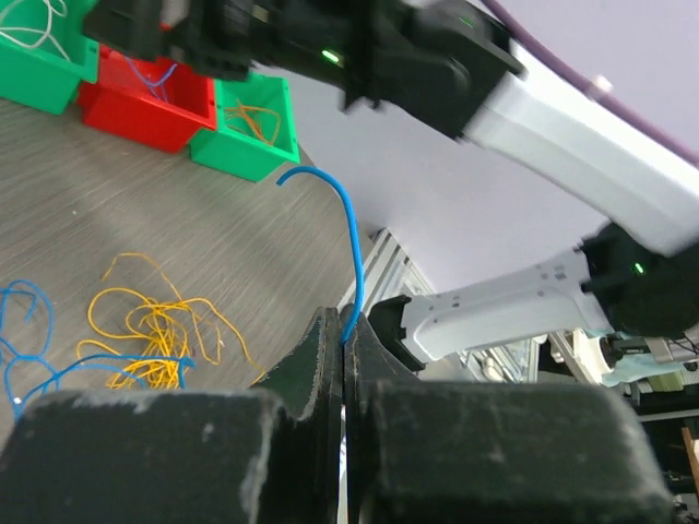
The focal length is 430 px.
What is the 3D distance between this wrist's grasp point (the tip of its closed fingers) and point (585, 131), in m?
0.21

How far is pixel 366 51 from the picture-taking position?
0.26 metres

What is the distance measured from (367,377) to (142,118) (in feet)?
1.49

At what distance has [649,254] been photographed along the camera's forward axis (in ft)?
1.07

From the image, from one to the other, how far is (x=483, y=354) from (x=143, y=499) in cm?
94.9

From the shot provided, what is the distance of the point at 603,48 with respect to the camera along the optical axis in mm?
530

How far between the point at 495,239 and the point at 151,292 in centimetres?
55.5

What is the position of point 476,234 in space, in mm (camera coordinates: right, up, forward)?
(221, 53, 752)

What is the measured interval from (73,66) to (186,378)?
30.2 centimetres

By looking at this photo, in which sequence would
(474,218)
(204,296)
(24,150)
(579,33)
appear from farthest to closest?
(474,218)
(579,33)
(204,296)
(24,150)

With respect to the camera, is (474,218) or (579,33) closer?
(579,33)

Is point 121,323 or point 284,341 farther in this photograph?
point 284,341

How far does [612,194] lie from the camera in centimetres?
29.2

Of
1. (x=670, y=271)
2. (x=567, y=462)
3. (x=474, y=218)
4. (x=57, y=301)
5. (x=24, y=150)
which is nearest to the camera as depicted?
(x=567, y=462)

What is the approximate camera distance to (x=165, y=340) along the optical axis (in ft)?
1.39

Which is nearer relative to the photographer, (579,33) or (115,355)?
(115,355)

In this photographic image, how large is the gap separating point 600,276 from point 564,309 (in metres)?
0.04

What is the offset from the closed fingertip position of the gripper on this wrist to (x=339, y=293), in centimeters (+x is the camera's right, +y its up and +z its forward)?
(-1.4, -2.5, 49.1)

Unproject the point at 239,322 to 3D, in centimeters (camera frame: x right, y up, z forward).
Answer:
(-12.9, -6.8, 49.8)

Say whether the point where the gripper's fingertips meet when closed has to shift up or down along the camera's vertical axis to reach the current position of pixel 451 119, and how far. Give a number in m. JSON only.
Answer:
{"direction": "up", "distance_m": 0.109}

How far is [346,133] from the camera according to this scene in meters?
0.72

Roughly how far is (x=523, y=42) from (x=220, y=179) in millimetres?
397

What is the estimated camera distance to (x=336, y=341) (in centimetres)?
10.7

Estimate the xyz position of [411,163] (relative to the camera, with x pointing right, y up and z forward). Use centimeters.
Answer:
(10.1, 16.9, 71.5)

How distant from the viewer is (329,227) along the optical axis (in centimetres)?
68.7

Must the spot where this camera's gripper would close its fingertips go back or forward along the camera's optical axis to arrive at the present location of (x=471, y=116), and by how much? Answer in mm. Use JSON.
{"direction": "forward", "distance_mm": 116}

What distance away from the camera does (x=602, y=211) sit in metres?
0.30
